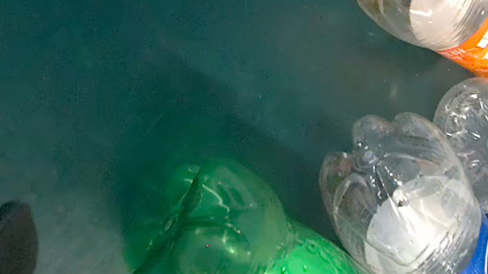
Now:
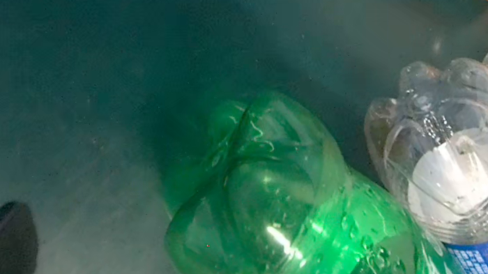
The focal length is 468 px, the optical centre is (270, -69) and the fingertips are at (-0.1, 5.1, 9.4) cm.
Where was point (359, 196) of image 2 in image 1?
[299, 253]
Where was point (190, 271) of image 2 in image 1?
out of view
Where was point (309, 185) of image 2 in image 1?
[247, 247]
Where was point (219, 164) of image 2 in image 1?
[171, 228]
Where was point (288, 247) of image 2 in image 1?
out of view
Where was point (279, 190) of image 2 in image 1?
[218, 253]
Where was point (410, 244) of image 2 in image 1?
out of view
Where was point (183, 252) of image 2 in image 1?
out of view
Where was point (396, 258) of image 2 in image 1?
out of view
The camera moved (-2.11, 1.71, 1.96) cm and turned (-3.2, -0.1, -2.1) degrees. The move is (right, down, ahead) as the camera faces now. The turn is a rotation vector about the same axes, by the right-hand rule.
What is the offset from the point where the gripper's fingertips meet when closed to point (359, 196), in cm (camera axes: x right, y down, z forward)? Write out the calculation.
In image 1: (299, 253)
Lens distortion: small
Corrected for the turn = (299, 253) rotated by (3.2, 0.1, 2.1) degrees = (288, 217)
Parallax in x = 288 - 359 = -71 px
Pixels from centre = 288 - 270 = 18 px
Depth = (focal length · move right - pixels from centre · move ahead) / parallax = (468 · (-2.11) - 18 · 1.96) / (-71) = (-987.48 - 35.28) / (-71) = -1022.76 / (-71) = 14.4 cm
Right of the camera ≈ 2.7 cm
Down from the camera ≈ 7.6 cm
Offset = (right, down, depth) - fingertips = (2.7, 7.6, 14.4) - (-0.1, 5.1, 9.4) = (2.8, 2.5, 5.0) cm
Between the fingers? no
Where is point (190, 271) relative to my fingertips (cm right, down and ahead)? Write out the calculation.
In image 1: out of view, so can't triangulate
Depth by eye ≈ 13.5 cm
Right of the camera ≈ -2.3 cm
Down from the camera ≈ 9.1 cm
Offset = (right, down, depth) - fingertips = (-2.3, 9.1, 13.5) - (-0.1, 5.1, 9.4) = (-2.2, 4.0, 4.1) cm
Between the fingers? no
